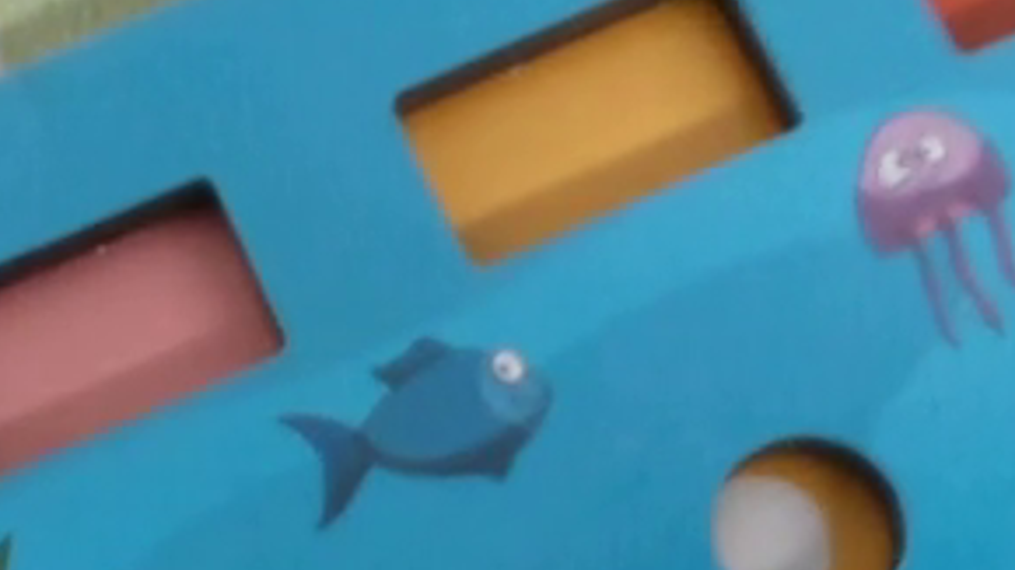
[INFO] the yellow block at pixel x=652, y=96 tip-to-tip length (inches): 1.0
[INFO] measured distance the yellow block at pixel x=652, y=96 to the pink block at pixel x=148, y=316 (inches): 1.6
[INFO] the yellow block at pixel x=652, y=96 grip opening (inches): 0.5
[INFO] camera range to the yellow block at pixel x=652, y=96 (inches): 6.3
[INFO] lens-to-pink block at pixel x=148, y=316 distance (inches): 6.3
